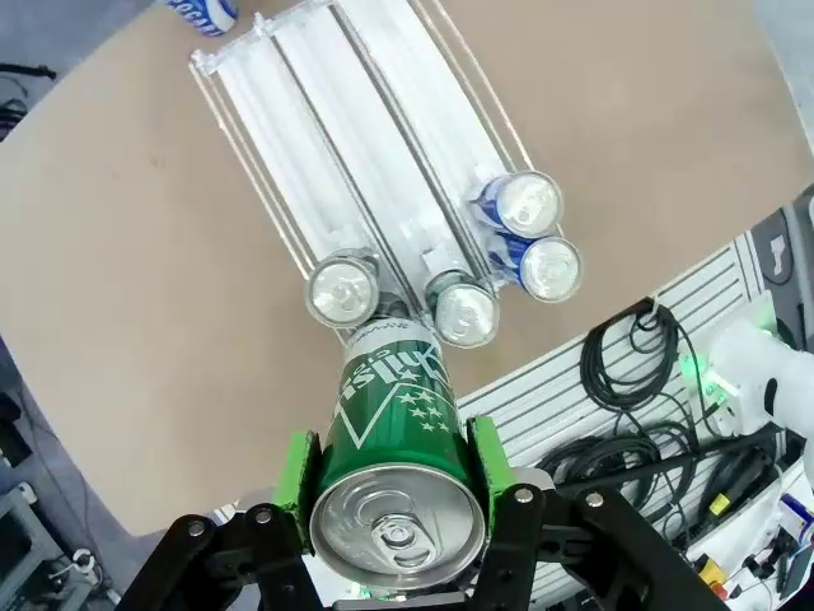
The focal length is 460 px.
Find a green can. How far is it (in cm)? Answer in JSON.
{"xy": [397, 518], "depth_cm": 11.2}
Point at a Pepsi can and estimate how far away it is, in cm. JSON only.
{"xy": [518, 204], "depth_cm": 33.6}
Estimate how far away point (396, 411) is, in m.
0.14
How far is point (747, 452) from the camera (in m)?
0.70
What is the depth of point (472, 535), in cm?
11.8
